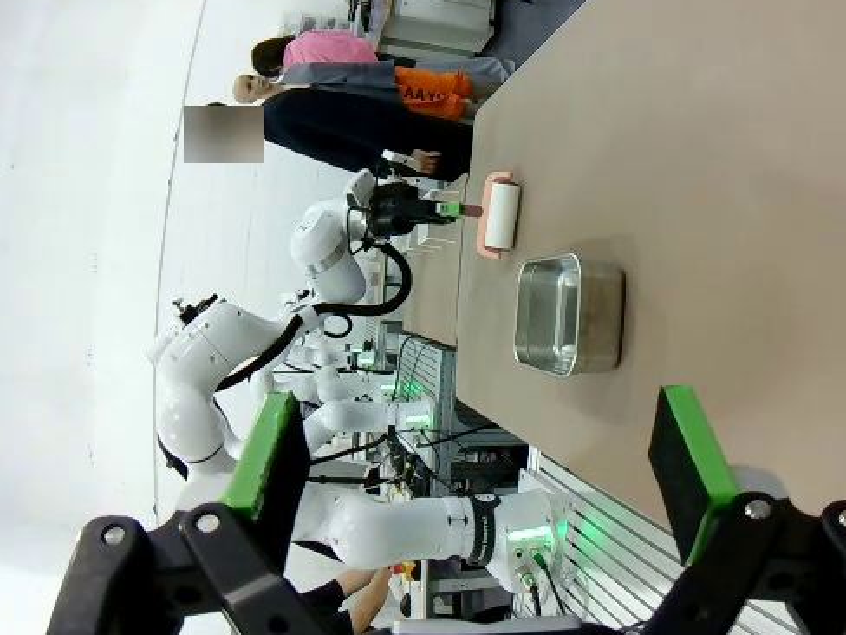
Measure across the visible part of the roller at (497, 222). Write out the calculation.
Real span ~ 13.8 cm
Opposite edges: (492, 258), (505, 172)
Apparent span = sqrt((505 - 492)**2 + (258 - 172)**2) = 87 px
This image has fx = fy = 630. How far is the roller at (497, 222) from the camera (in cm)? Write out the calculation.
Distance from the camera = focal length * real span / apparent span = 630 * 13.8 / 87 = 99.9 cm
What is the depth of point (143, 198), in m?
4.538
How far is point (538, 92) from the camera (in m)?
0.941
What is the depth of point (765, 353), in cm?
42.1
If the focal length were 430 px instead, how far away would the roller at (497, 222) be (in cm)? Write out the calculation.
Distance from the camera = focal length * real span / apparent span = 430 * 13.8 / 87 = 68.2 cm
